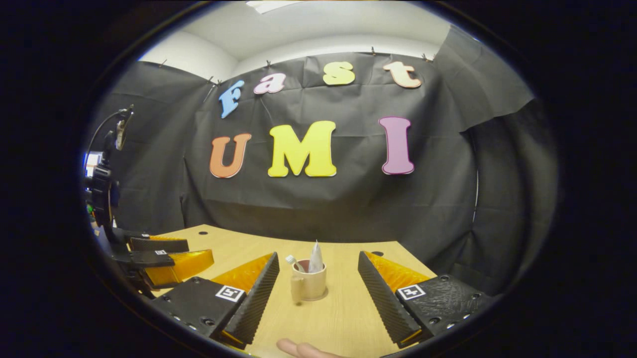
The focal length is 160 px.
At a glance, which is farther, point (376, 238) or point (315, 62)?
point (315, 62)

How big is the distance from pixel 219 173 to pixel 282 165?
1.397 ft

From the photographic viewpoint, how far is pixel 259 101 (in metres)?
0.864

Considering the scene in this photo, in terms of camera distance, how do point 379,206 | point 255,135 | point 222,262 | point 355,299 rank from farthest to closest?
1. point 255,135
2. point 379,206
3. point 222,262
4. point 355,299

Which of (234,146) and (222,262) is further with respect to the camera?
(234,146)

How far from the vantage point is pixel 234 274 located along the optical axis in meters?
0.088

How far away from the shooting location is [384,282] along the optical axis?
0.081 meters

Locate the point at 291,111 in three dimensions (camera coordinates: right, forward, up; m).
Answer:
(-0.158, 0.806, 0.457)

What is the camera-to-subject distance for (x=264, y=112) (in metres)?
0.838

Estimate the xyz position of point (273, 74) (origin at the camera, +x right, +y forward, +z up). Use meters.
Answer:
(-0.342, 0.887, 0.911)

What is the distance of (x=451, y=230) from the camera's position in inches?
20.15

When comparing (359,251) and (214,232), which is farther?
(214,232)

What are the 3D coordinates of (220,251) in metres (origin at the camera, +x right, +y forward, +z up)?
(-0.381, 0.472, -0.300)

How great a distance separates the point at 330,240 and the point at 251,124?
2.825 ft

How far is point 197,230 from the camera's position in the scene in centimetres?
64.2

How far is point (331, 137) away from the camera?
73.6 cm

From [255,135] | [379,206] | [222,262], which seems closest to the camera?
[222,262]

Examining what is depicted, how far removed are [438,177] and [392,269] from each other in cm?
67.3

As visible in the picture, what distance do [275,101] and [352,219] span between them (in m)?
0.868

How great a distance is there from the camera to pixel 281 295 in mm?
284

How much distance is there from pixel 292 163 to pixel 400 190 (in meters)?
0.520

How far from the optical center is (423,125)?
59.0 cm

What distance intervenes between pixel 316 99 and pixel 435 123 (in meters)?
0.659
